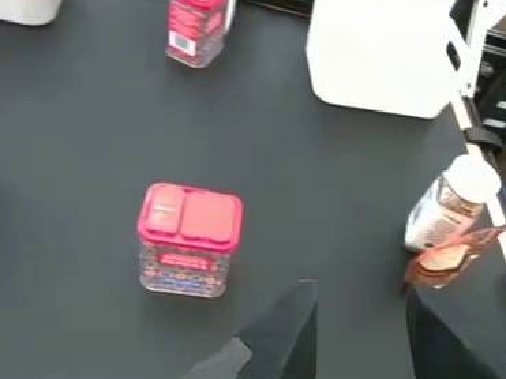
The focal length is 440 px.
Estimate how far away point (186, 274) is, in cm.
33.3
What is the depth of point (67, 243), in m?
0.355
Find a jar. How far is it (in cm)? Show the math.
Location: (188, 226)
Opposite edges: (137, 234), (236, 246)
Size in pixels = sqrt((236 - 137)^2 + (246 - 234)^2) = 100 px
Physical size ≈ 6.5 cm
Distance = focal length * physical size / size in pixels = 440 * 6.5 / 100 = 28.6 cm
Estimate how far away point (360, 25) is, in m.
0.548
